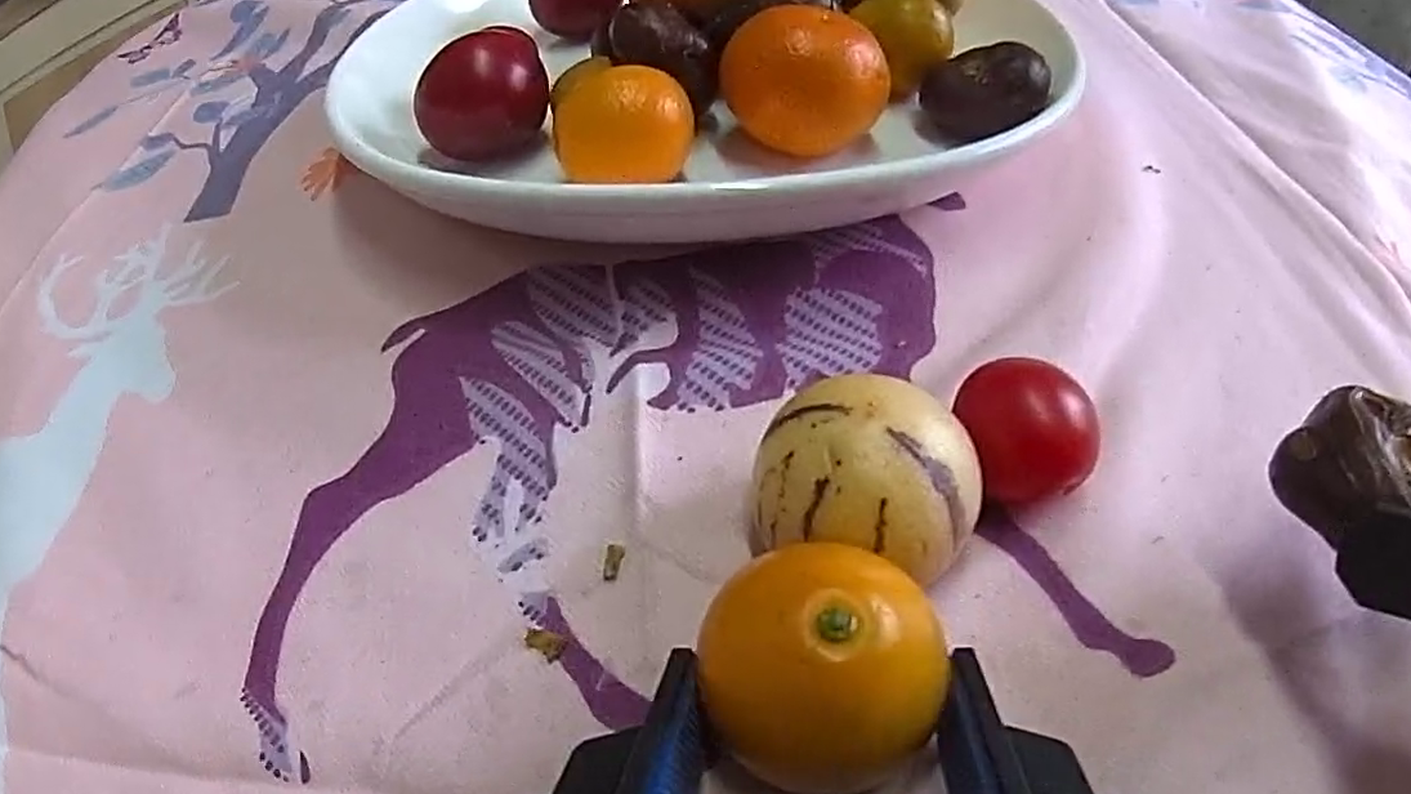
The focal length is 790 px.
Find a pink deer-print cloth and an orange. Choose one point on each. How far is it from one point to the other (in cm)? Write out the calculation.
Pink deer-print cloth: at (226, 556), depth ≈ 13.6 cm
Orange: at (820, 650), depth ≈ 9.7 cm
Difference across the image ≈ 12.9 cm
Depth difference = 13.6 - 9.7 = 3.9 cm
Straight-line distance = sqrt(difference across the image^2 + depth difference^2) = sqrt(12.9^2 + 3.9^2) = 13.5 cm
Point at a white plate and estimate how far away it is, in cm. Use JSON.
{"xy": [735, 190], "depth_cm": 15.8}
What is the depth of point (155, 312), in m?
0.18
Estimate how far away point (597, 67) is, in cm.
19.9
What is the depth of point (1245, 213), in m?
0.23
